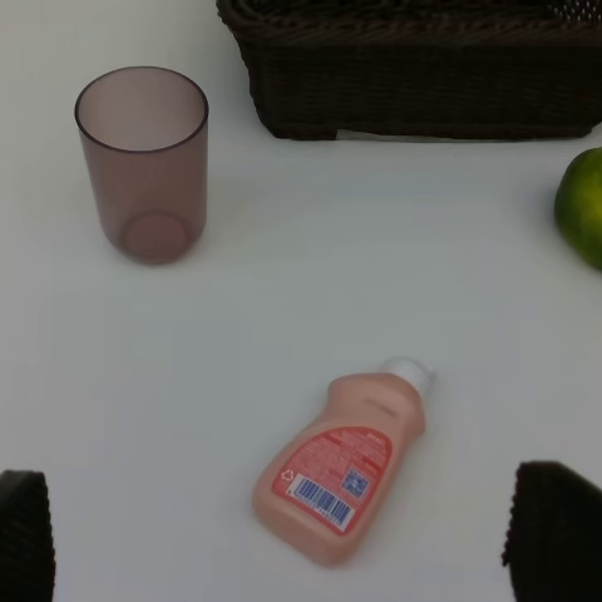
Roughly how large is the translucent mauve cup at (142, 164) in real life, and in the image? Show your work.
True span ~ 11.1 cm
Edges: (142, 67), (142, 261)
Span in the image = 261 - 67 = 194 px
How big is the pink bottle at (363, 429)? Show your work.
True span ~ 11.4 cm
Edges: (288, 542), (409, 360)
Span in the image = sqrt((409 - 288)**2 + (542 - 360)**2) = 219 px
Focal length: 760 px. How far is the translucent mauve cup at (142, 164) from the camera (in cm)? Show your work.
Depth = focal length * true span / span in the image = 760 * 11.1 / 194 = 43.5 cm
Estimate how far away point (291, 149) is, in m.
0.53
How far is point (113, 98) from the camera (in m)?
0.42
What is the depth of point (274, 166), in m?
0.52
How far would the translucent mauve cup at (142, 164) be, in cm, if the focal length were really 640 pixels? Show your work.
Depth = focal length * true span / span in the image = 640 * 11.1 / 194 = 36.6 cm
